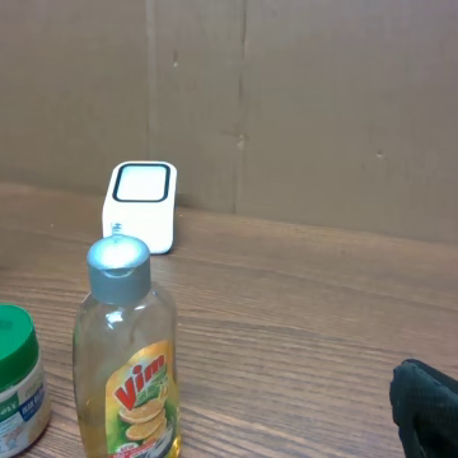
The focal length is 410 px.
Suppose the scanner and a cup placed at the exact middle of the image trade positions. Which way does the cup travel, left or right?
=> left
To keep clear of the scanner, which way should the gripper head, right or left, from the camera's view?
=> right
Treated as a south-up map, would the scanner lie to the south of the bottle seen at [129, 356]?
=> yes
